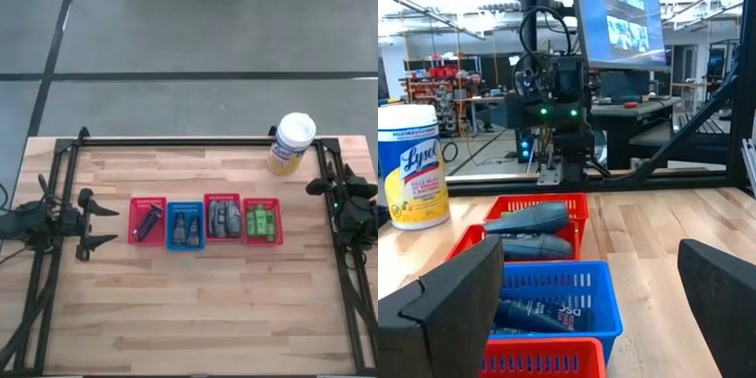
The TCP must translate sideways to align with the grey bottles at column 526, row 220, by six centimetres left.
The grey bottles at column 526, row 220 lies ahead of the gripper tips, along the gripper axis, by thirty-three centimetres.
